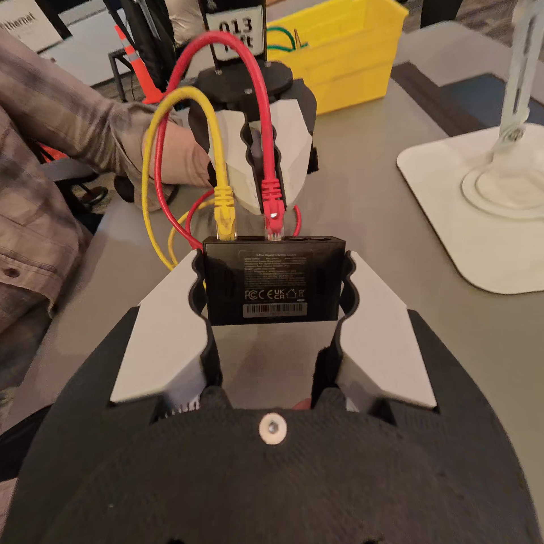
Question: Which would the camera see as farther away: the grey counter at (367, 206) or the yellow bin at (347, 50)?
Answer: The yellow bin is more distant.

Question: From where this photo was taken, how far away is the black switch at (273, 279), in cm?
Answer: Roughly 13.1cm.

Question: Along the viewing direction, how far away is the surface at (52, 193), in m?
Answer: 0.317m.

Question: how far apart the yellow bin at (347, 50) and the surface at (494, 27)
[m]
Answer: Somewhere around 2.836m.

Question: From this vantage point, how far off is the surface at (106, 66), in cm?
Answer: I'd estimate 379.6cm.

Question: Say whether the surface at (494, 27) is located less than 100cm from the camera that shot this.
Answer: No.

